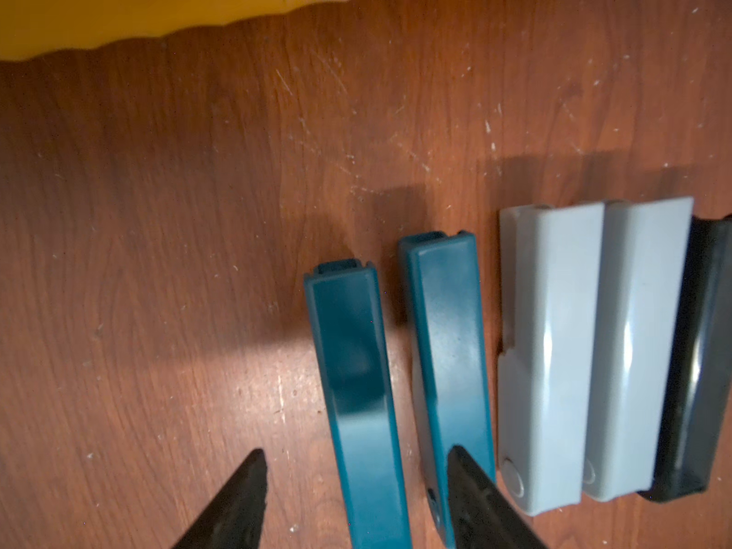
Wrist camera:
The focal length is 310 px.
How should I move — left/right, up/down — so the gripper aims at the outermost teal bar near <350, 380> in cm? Use signs: + is right and down.
[-0.5, -0.2]

how far in front of the tool tip is the outermost teal bar near <350, 380>, along the approach
Report lengths in cm.
2.6

